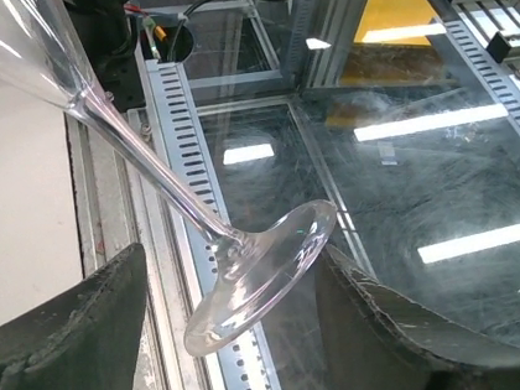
Input: how far till the fingertips are even with the stem at <93, 108>
[inches]
Output: 1.4
Input: distance left right from fingers to the stem at <93, 108> in inches? Use signs: + is left.
Output: 1.7
